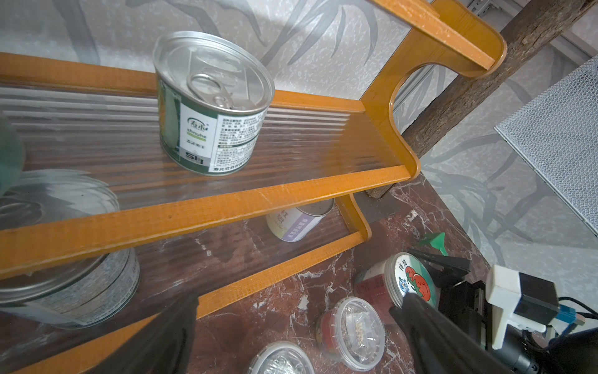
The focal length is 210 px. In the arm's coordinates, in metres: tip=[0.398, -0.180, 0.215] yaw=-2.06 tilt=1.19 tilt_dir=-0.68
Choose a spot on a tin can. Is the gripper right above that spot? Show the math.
Tin can: at (71, 295)
Spot straight below the gripper: (223, 341)
Error right in the picture ~ -0.112 m
Error up in the picture ~ 0.012 m
Picture right, in the arm's axes = (cos(yaw), sin(yaw)) = (cos(-2.06), sin(-2.06)) = (-0.470, -0.883)
Picture up, in the arm's axes = (-sin(yaw), cos(yaw)) = (0.883, -0.470)
Move = error right * picture right + error up * picture up = -0.112 * (-0.470, -0.883) + 0.012 * (0.883, -0.470) = (0.063, 0.093) m
Goal = tip + move = (0.398, -0.180) + (0.063, 0.093) = (0.461, -0.087) m
Length of the move = sqrt(0.063**2 + 0.093**2) = 0.112 m
Lined up (within 0.02 m)? 0.112 >= 0.02, so no
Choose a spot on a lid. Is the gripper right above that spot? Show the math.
Lid: at (204, 65)
Spot straight below the gripper: (223, 341)
Error right in the picture ~ -0.074 m
Error up in the picture ~ 0.124 m
Picture right, in the arm's axes = (cos(yaw), sin(yaw)) = (cos(-2.06), sin(-2.06)) = (-0.470, -0.883)
Picture up, in the arm's axes = (-sin(yaw), cos(yaw)) = (0.883, -0.470)
Move = error right * picture right + error up * picture up = -0.074 * (-0.470, -0.883) + 0.124 * (0.883, -0.470) = (0.144, 0.007) m
Goal = tip + move = (0.398, -0.180) + (0.144, 0.007) = (0.542, -0.173) m
Length of the move = sqrt(0.144**2 + 0.007**2) = 0.144 m
Lined up (within 0.02 m)? 0.144 >= 0.02, so no
